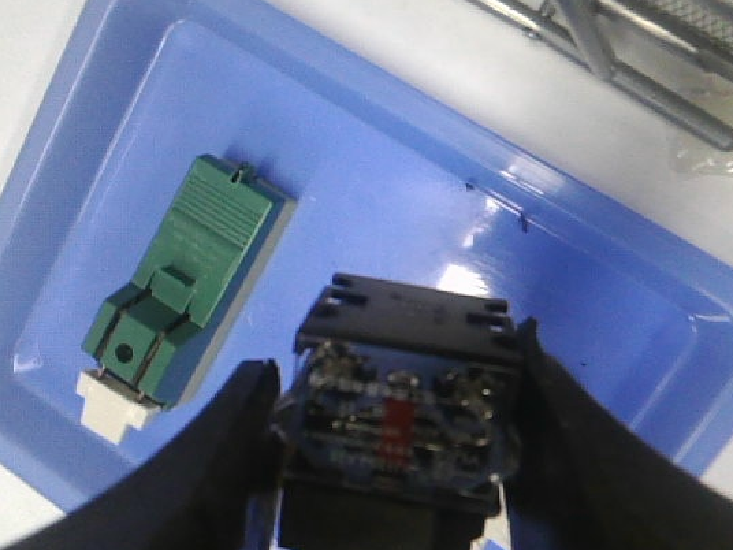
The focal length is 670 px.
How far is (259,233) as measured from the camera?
301 millimetres

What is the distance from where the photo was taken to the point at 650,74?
27.4 cm

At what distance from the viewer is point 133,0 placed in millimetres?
304

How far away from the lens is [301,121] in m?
0.314

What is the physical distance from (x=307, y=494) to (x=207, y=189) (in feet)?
0.712

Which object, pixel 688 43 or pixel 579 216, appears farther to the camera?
pixel 579 216

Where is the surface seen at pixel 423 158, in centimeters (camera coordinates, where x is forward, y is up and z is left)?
(30.0, 5.3, -2.6)

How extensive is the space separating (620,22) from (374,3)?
0.125 m

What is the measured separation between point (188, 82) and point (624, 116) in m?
0.204

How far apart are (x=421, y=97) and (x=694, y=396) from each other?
0.533 feet

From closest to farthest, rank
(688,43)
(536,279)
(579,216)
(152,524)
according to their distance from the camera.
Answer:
(152,524), (688,43), (579,216), (536,279)

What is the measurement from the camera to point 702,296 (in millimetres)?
254

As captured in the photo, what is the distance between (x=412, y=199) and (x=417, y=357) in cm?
20.4

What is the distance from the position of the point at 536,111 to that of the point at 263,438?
8.77 inches

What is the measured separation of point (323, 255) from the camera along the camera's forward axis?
0.320 meters

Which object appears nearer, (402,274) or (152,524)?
(152,524)

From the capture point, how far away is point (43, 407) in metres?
0.371

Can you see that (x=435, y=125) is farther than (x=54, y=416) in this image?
No

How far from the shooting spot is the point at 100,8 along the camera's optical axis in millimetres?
305

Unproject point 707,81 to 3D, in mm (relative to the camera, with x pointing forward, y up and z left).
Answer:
(270, 80, -141)

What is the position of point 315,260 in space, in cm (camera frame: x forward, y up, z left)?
(32.2, 0.7, 2.4)

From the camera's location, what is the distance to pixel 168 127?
335 mm

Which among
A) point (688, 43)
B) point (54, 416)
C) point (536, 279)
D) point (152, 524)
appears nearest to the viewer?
point (152, 524)
